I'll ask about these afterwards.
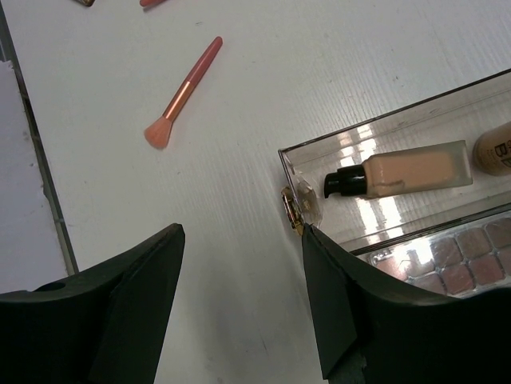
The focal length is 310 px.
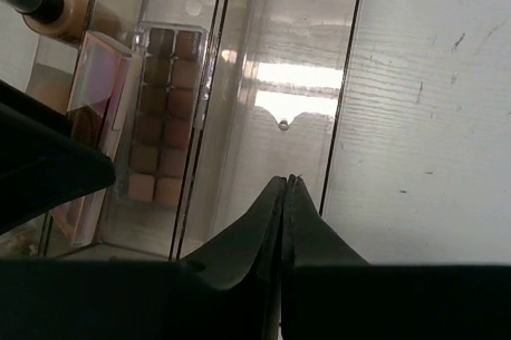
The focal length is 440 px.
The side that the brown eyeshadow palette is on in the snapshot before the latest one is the right.
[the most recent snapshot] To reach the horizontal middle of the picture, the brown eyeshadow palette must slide right.
